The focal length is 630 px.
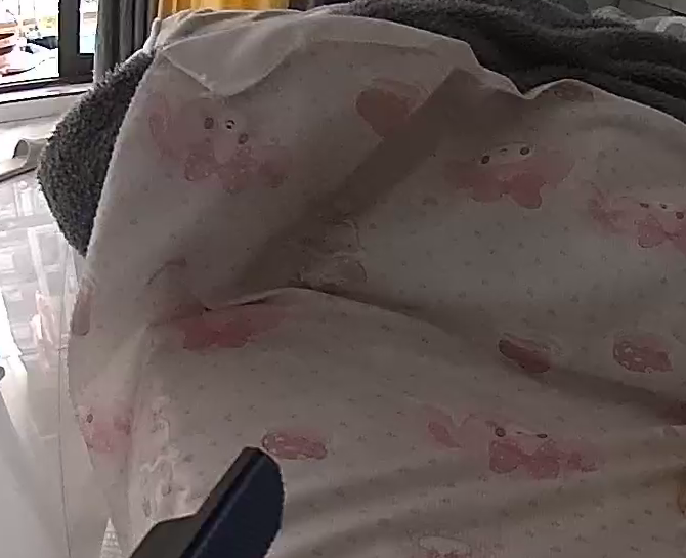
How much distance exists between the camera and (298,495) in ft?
0.779

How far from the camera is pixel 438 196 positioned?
33.2 cm

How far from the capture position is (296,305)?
1.114ft

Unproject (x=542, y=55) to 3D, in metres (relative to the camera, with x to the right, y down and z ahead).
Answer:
(0.117, -0.139, 0.358)

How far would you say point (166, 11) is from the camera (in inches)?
65.42

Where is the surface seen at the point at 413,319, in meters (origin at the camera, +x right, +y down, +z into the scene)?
(0.037, 0.022, 0.332)

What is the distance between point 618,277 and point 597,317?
0.023 meters

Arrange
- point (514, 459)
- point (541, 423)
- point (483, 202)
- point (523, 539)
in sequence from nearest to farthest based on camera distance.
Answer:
point (523, 539) → point (514, 459) → point (541, 423) → point (483, 202)

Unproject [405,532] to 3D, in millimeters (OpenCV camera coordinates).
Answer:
(19, 93, 220)

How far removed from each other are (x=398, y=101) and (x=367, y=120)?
19 millimetres

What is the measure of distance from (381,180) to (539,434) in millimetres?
154

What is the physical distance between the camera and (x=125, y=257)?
0.986ft

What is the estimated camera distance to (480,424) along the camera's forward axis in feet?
0.896

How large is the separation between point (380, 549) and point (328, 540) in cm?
2.0

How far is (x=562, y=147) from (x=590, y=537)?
213mm

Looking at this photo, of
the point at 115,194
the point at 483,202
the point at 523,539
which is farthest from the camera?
the point at 483,202

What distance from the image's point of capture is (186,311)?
1.121 feet

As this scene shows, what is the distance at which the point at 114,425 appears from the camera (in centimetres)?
35.2

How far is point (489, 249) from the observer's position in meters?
0.314

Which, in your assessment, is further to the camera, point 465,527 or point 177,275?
point 177,275

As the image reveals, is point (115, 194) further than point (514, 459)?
Yes

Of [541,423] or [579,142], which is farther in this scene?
[579,142]

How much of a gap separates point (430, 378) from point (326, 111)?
5.49 inches
